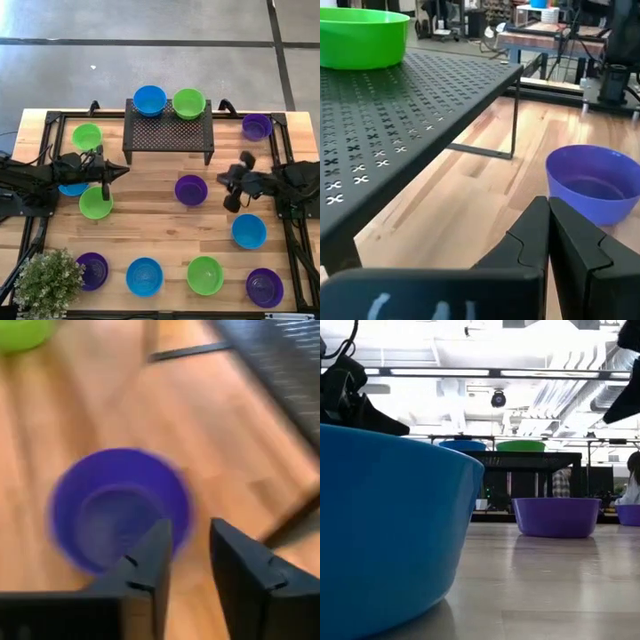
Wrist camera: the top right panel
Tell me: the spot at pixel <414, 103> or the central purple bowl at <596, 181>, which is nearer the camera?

the spot at pixel <414, 103>

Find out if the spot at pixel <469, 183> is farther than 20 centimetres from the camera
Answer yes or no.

yes

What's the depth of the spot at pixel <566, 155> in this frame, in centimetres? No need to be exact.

37 centimetres

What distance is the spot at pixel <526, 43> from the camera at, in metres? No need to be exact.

1.55 metres

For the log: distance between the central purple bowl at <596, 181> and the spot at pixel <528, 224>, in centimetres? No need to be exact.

33 centimetres

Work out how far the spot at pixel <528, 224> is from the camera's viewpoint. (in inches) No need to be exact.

3 inches

